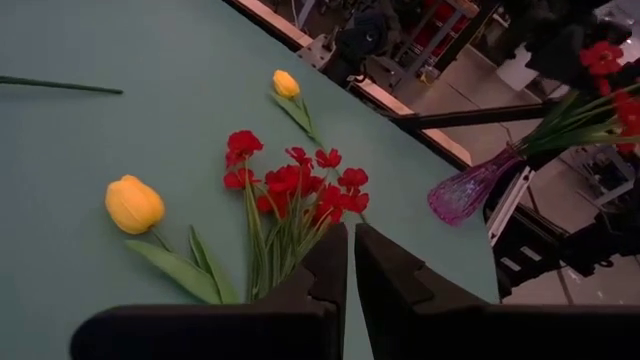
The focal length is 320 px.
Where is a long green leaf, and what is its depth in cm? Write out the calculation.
Location: (178, 268)
Endpoints: (140, 241), (220, 299)
Span in pixels = √((220 − 140)² + (299 − 241)²) = 99 px
Actual span ≈ 7.8 cm
Depth = focal length × actual span ÷ span in pixels = 320 × 7.8 ÷ 99 = 25.2 cm
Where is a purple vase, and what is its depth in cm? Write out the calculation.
Location: (456, 198)
Endpoints: (436, 214), (513, 151)
Span in pixels = √((513 − 436)² + (214 − 151)²) = 99 px
Actual span ≈ 14.3 cm
Depth = focal length × actual span ÷ span in pixels = 320 × 14.3 ÷ 99 = 46.2 cm
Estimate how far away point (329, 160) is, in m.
0.374
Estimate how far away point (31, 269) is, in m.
0.217
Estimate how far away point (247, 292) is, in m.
0.281
